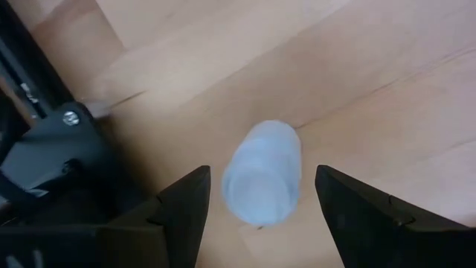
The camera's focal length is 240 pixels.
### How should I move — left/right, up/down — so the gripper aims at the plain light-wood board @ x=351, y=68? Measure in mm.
Jog 50mm right and 46mm up.

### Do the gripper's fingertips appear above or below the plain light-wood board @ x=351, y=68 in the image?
The gripper's fingertips appear below the plain light-wood board @ x=351, y=68 in the image.

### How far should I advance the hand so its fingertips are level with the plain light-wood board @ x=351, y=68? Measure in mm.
38mm more.

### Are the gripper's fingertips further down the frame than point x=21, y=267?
No.

